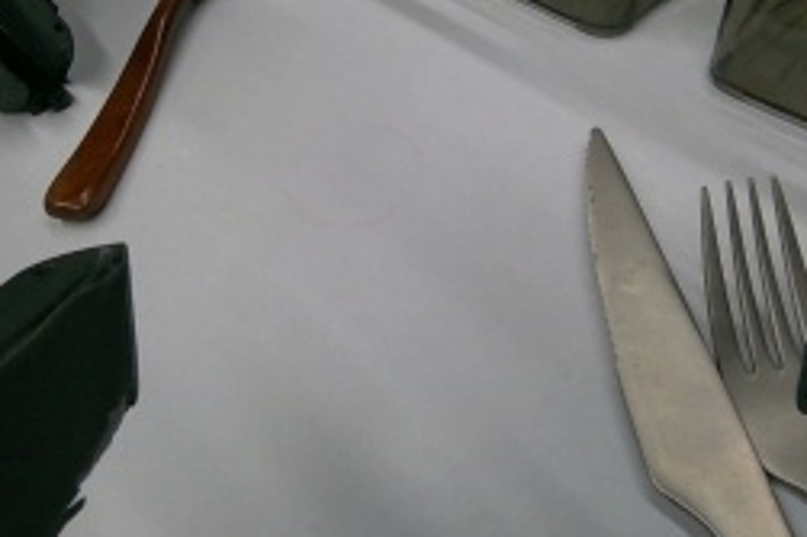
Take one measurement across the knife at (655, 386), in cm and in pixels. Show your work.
Actual span ≈ 2.0 cm
Edges: (626, 400), (711, 361)
Span in pixels = √((711 − 626)² + (400 − 361)²) = 94 px
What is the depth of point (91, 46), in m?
0.255
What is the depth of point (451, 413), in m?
0.149
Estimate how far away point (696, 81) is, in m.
0.204
